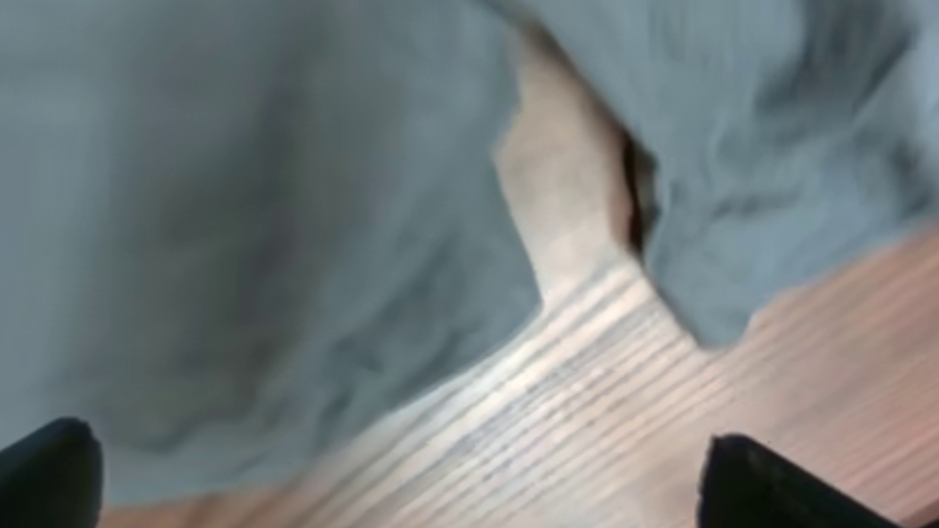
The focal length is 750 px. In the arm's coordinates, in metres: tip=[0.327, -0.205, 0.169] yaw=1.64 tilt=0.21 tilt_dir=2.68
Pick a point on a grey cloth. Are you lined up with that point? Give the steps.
Grey cloth: pixel (131, 85)
Going straight down, the gripper lands at: (352, 168)
Error right in the image ≈ -0.071 m
Error up in the image ≈ 0.028 m
Image right, in the arm's axes = (cos(yaw), sin(yaw)) = (cos(1.64), sin(1.64)) = (-0.069, 0.998)
Image up, in the arm's axes = (-sin(yaw), cos(yaw)) = (-0.998, -0.069)
Move = error right × image right + error up × image up = -0.071 × (-0.069, 0.998) + 0.028 × (-0.998, -0.069) = (-0.023, -0.073) m
New position = tip + move = (0.327, -0.205) + (-0.023, -0.073) = (0.304, -0.278) m
Length of the move = √((-0.023)² + (-0.073)²) = 0.077 m
Lined up (within 0.02 m)? 0.077 ≥ 0.02, so no
